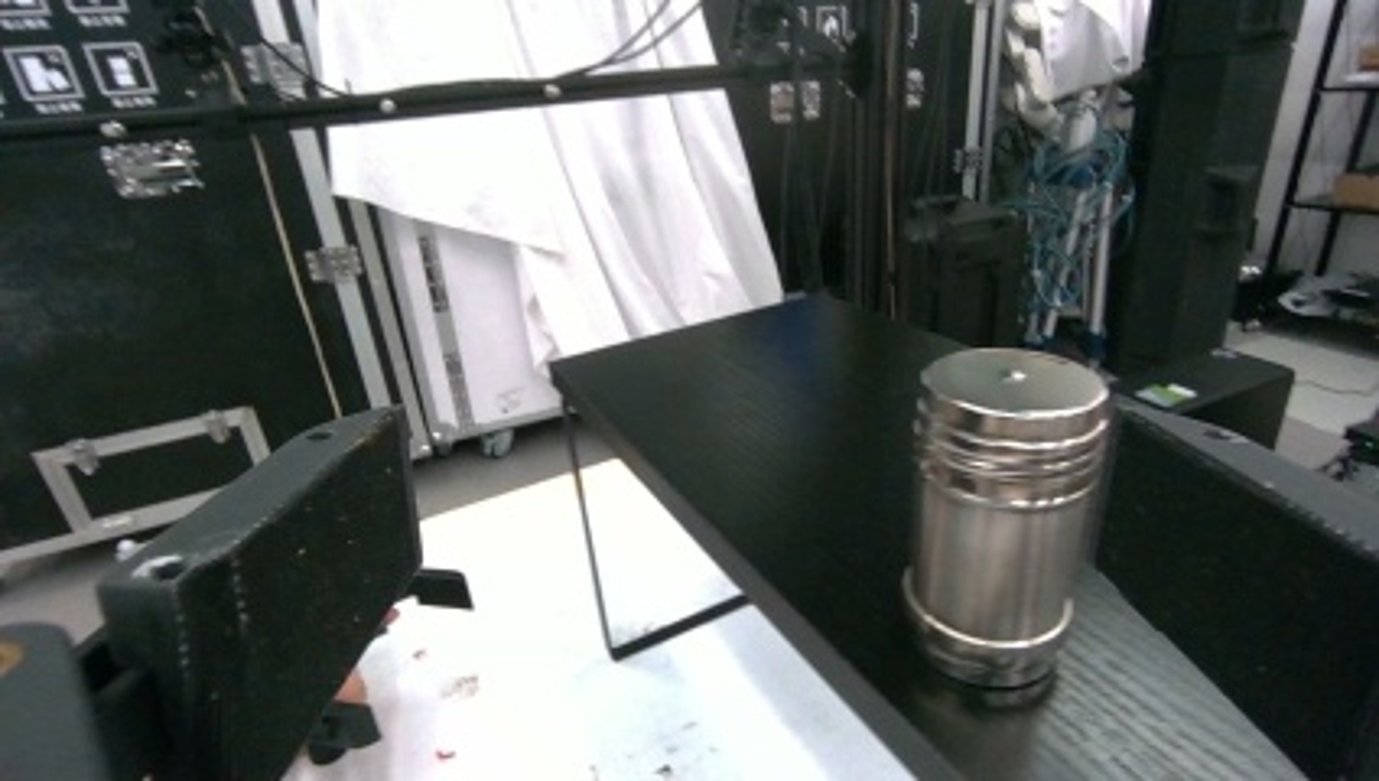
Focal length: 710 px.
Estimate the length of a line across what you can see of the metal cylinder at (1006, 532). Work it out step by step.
Actual span ≈ 8.5 cm
Edge pixels: (997, 688), (1018, 350)
Span in the image = √((1018 − 997)² + (688 − 350)²) = 339 px
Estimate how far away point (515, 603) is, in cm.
55.4
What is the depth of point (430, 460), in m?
2.15
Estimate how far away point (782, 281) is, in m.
2.22
